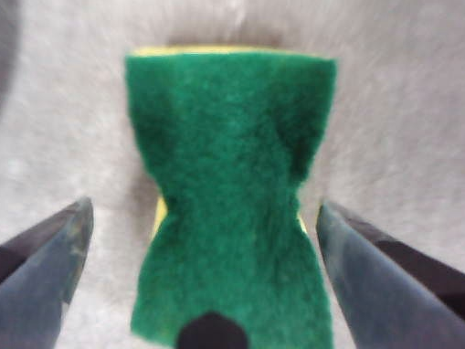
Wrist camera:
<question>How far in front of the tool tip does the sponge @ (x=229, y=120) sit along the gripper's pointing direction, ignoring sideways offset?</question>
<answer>1.0 centimeters along the approach axis.</answer>
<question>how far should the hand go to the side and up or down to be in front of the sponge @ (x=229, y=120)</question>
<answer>Move the gripper 0.8 centimeters right and 2.7 centimeters up.</answer>
